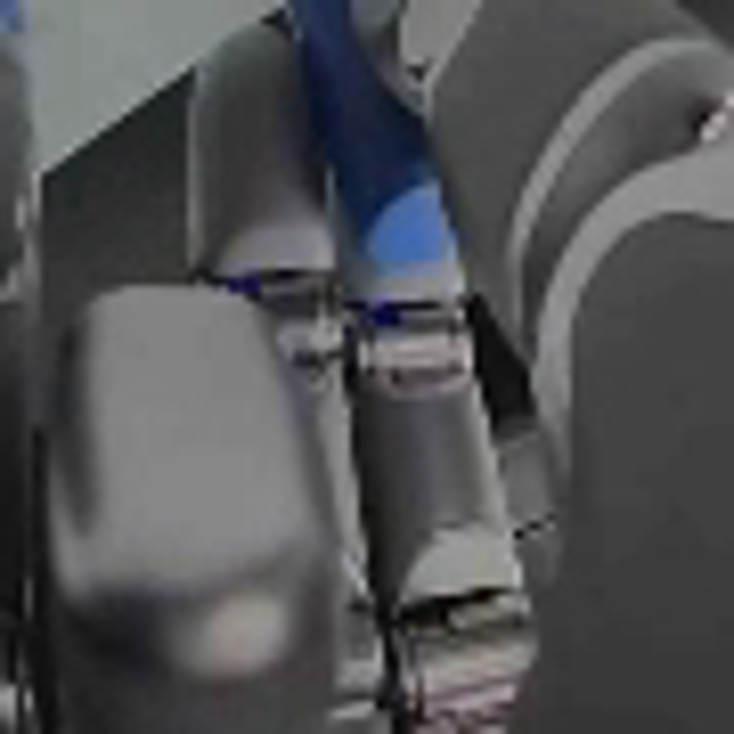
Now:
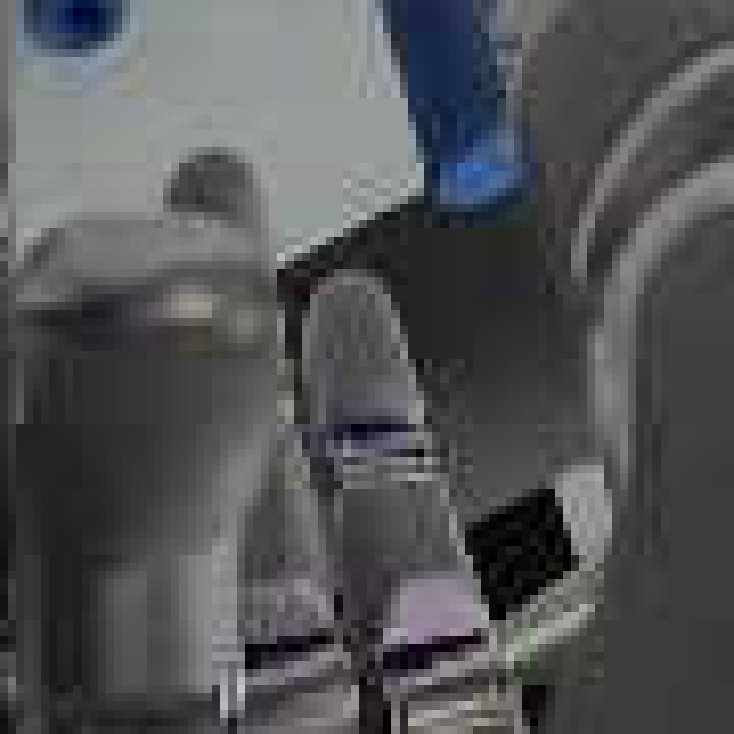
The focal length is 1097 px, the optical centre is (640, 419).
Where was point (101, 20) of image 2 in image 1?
out of view
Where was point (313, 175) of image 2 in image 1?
out of view
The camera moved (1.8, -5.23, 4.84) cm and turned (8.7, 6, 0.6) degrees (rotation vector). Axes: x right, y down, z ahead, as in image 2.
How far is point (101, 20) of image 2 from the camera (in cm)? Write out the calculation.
In image 1: out of view, so can't triangulate
Estimated depth ≈ 12.3 cm
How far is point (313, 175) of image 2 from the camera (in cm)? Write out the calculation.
In image 1: out of view, so can't triangulate
Estimated depth ≈ 22.7 cm
